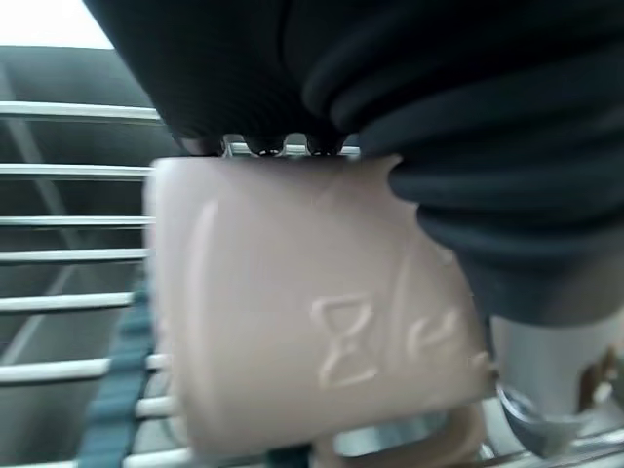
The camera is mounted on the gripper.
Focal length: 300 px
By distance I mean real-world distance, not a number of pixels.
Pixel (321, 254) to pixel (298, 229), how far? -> 0.8 cm.
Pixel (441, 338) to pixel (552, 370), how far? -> 2.6 cm.
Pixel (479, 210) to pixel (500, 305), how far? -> 2.5 cm.
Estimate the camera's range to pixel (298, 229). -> 7.6 cm.
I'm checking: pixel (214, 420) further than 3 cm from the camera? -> Yes.
